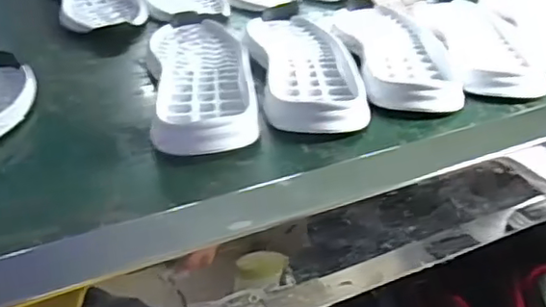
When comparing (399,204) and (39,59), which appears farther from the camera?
(39,59)

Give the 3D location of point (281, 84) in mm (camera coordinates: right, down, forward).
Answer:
(8, -62, 538)

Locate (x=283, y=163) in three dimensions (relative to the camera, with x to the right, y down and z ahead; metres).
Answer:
(0.008, 0.007, 0.441)

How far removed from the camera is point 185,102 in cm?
49.9

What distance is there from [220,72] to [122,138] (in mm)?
132

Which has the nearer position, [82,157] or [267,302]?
[82,157]

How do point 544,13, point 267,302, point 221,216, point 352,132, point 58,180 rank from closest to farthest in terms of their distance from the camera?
point 221,216, point 58,180, point 352,132, point 544,13, point 267,302

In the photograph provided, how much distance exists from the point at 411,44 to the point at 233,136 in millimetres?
272

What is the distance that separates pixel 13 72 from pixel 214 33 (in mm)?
208

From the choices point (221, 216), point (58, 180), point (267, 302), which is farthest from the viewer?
point (267, 302)

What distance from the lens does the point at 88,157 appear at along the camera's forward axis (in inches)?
17.81

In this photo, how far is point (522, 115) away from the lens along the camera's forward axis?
0.511m

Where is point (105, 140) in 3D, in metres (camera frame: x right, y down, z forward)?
(-0.131, -0.010, 0.468)

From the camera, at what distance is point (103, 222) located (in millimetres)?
376

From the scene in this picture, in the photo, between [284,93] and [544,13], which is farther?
[544,13]

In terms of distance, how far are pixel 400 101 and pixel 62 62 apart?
1.112 feet

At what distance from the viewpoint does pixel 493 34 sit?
65.4 cm

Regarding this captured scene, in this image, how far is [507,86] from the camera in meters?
0.534

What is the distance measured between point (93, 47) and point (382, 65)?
304 mm

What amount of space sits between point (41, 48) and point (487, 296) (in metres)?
0.590

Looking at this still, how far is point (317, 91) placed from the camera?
520 mm

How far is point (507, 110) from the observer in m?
0.519

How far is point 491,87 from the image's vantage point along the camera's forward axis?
0.534 m
